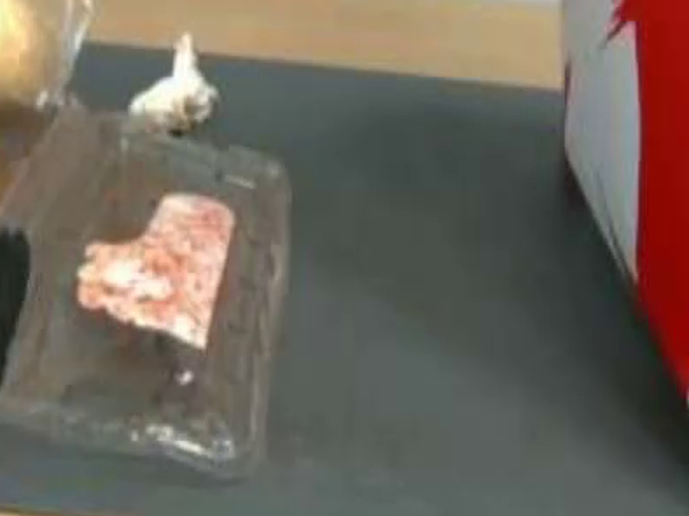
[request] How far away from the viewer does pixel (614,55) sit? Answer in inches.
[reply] 12.6 in
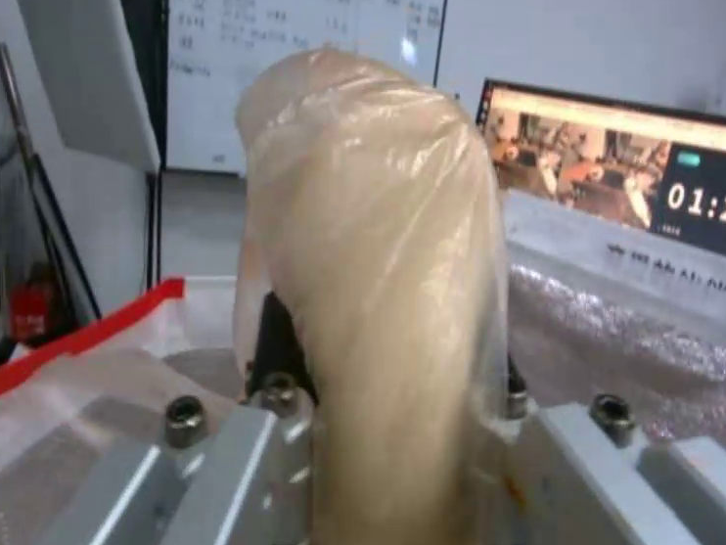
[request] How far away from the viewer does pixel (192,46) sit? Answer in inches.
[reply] 93.1 in
